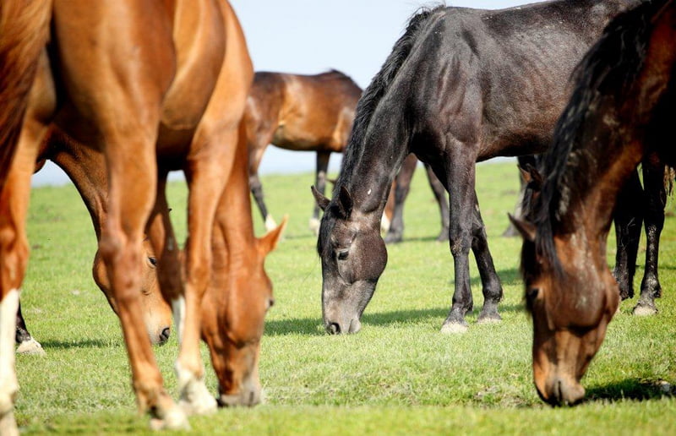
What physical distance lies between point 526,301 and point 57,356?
5664 millimetres

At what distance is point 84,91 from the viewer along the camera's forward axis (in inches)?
273

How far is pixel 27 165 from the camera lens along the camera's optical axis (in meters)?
7.23

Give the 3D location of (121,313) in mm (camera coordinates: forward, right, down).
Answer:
(7020, -967, 424)

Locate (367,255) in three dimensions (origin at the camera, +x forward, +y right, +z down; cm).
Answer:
(1510, 28, 36)

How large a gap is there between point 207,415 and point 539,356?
85.4 inches

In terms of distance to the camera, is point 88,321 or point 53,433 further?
point 88,321

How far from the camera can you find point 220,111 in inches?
322

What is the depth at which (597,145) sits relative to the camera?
29.4 ft

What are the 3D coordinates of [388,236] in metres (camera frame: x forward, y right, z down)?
(32.56, 1.04, 0.38)

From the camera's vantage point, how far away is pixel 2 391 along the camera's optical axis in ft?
23.0

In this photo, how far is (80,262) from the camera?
27.3 meters

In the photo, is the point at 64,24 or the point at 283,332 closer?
the point at 64,24

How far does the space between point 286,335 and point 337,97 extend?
23.3 meters

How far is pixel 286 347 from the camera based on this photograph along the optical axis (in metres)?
13.5

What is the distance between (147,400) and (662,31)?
383 centimetres

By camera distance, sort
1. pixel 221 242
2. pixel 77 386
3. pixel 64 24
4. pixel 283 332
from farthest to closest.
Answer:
1. pixel 283 332
2. pixel 77 386
3. pixel 221 242
4. pixel 64 24

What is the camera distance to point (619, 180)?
9.05m

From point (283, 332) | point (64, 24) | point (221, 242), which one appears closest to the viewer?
point (64, 24)

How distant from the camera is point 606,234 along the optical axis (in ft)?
30.0

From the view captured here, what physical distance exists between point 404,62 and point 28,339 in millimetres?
4594

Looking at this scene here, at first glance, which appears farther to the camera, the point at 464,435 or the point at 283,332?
the point at 283,332

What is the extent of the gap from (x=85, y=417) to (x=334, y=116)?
29.1 meters
